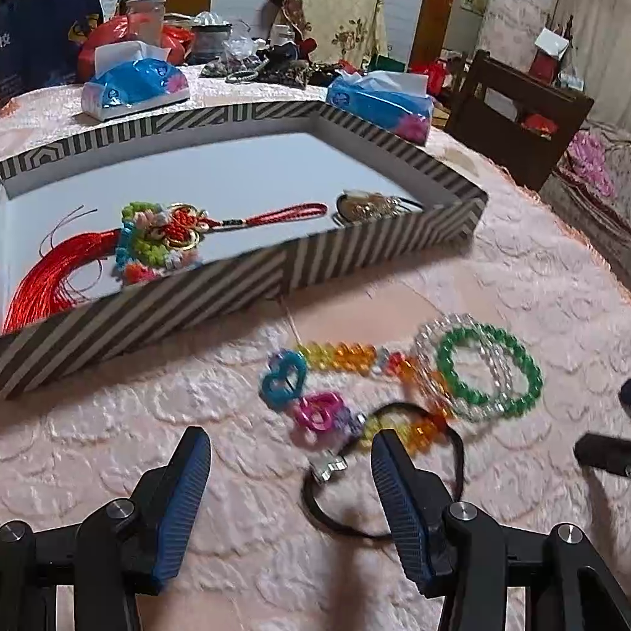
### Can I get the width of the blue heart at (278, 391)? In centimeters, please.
Roughly 1.6 cm

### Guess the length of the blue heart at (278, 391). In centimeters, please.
Roughly 2.5 cm

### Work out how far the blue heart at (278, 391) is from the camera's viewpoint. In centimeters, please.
Roughly 15.6 cm

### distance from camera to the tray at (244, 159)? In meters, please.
Roughly 0.297 m

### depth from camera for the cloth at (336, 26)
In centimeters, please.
Roughly 208.0 cm

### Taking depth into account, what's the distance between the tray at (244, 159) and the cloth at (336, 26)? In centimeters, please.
Roughly 290.2 cm

